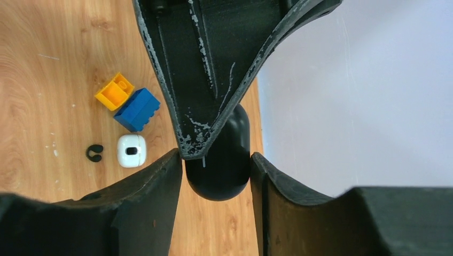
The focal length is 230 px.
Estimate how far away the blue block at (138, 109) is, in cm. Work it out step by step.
Actual size ≈ 6.9 cm
Edge pixels: (124, 126), (152, 94)
Size in pixels = √((152 − 124)² + (126 − 94)²) = 43 px
Distance from the camera = focal length × actual size ÷ size in pixels = 230 × 6.9 ÷ 43 = 36.9 cm
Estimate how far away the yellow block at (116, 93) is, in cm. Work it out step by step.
Actual size ≈ 3.3 cm
Edge pixels: (107, 84), (124, 102)
Size in pixels = √((124 − 107)² + (102 − 84)²) = 25 px
Distance from the camera = focal length × actual size ÷ size in pixels = 230 × 3.3 ÷ 25 = 30.4 cm
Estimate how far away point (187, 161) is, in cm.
13.1
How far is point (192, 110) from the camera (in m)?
0.11
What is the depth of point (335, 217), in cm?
4.0
